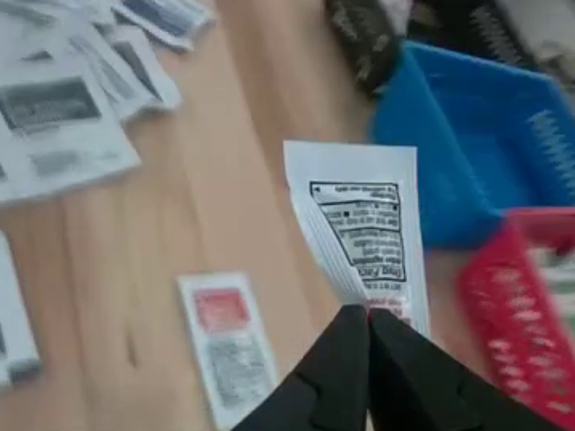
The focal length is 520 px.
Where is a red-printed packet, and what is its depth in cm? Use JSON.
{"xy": [221, 308], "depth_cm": 21.5}
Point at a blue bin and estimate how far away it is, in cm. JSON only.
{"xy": [473, 109], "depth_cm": 36.6}
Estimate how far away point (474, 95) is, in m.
0.352
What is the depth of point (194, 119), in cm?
25.8
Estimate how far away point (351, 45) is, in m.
0.342
